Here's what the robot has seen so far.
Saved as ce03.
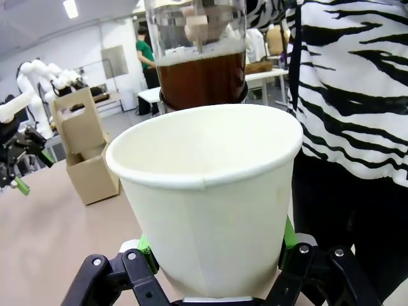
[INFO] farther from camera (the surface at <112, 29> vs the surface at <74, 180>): surface at <112, 29>
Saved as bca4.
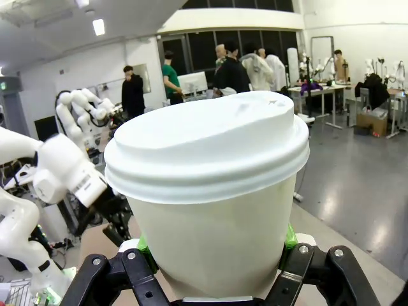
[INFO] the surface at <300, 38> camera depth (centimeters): 705
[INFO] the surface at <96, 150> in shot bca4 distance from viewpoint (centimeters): 245
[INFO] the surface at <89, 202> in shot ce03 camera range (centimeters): 45
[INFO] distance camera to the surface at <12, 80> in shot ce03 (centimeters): 431
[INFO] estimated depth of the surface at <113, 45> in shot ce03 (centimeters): 543
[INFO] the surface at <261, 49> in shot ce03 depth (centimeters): 409
